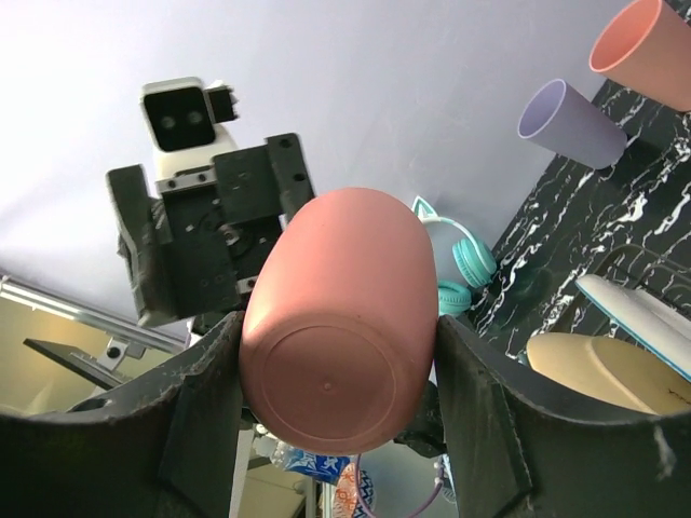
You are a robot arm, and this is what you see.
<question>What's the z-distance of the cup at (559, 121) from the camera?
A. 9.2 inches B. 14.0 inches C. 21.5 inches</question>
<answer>C</answer>
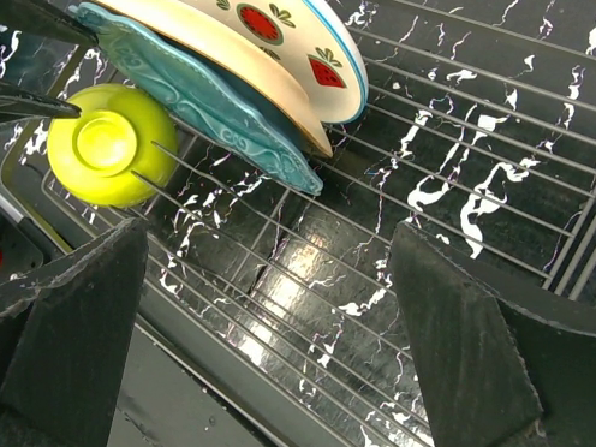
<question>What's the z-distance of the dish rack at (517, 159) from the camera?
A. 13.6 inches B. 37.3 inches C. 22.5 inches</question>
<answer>A</answer>
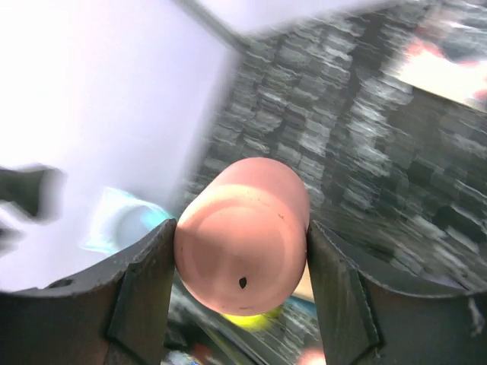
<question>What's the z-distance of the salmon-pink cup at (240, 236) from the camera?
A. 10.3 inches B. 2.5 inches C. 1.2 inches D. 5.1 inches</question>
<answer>D</answer>
